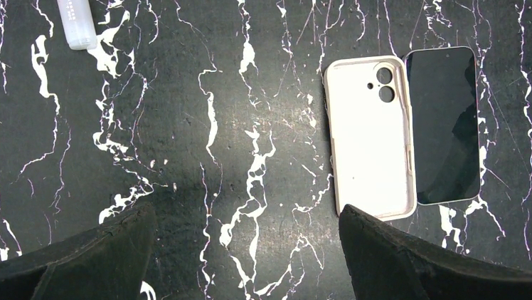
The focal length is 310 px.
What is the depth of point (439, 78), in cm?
28.9
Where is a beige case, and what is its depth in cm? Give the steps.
Location: (370, 122)
Opposite edges: (332, 143), (411, 135)
Apparent size = sqrt((411 - 332)^2 + (143 - 135)^2) = 79 px
Real size: about 7.8 cm
Depth = focal length * real size / apparent size = 310 * 7.8 / 79 = 30.6 cm
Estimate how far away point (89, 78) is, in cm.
26.4
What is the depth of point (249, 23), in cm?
27.5
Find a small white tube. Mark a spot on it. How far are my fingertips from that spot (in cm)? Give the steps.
Where the fingertips would meet: pixel (246, 210), depth: about 14.9 cm
Small white tube: pixel (75, 26), depth: about 24.9 cm
Forward = object depth - fingertip depth = 24.9 - 14.9 = 10.0 cm
Right of the fingertips: about -14.1 cm
Down from the fingertips: about -13.8 cm
Distance = sqrt(forward^2 + right^2 + down^2) = sqrt(10.0^2 + (-14.1)^2 + (-13.8)^2) = 22.1 cm
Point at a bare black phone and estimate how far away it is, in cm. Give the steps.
Location: (442, 68)
Opposite edges: (438, 49), (453, 201)
Apparent size = sqrt((453 - 438)^2 + (201 - 49)^2) = 153 px
Real size: about 14.7 cm
Depth = focal length * real size / apparent size = 310 * 14.7 / 153 = 29.8 cm
